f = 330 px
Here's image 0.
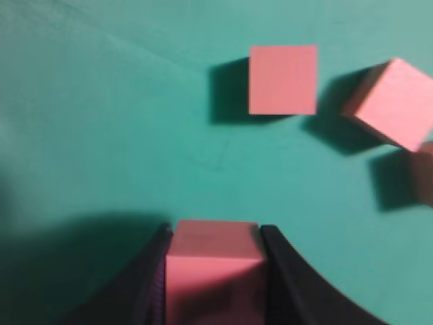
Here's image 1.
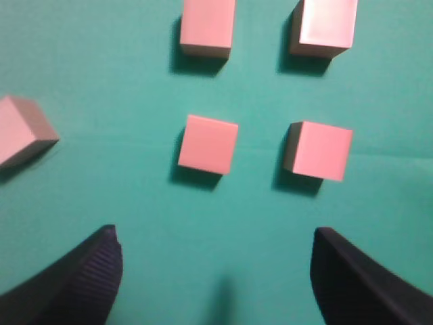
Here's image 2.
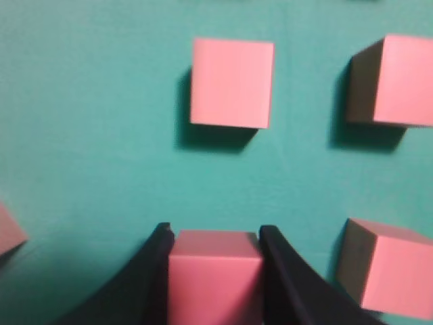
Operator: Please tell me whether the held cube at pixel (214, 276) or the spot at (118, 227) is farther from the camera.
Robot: That would be the spot at (118, 227).
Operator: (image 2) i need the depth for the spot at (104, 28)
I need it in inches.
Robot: The spot at (104, 28) sits about 6.7 inches away.
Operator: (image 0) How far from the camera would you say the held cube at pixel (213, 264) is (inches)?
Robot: 3.8 inches.
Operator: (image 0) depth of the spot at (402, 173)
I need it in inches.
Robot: Estimated at 7.2 inches.
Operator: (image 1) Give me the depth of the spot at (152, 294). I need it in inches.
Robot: Roughly 8.9 inches.
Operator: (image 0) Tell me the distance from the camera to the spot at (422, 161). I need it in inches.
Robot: It's roughly 6.6 inches from the lens.
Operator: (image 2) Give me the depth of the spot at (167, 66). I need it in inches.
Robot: That's 6.7 inches.
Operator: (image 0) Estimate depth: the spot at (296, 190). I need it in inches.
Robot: 7.6 inches, roughly.
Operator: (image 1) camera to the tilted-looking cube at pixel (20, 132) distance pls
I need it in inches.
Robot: About 7.5 inches from the camera.
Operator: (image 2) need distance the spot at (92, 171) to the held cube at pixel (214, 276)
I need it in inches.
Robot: I'd say 4.0 inches.
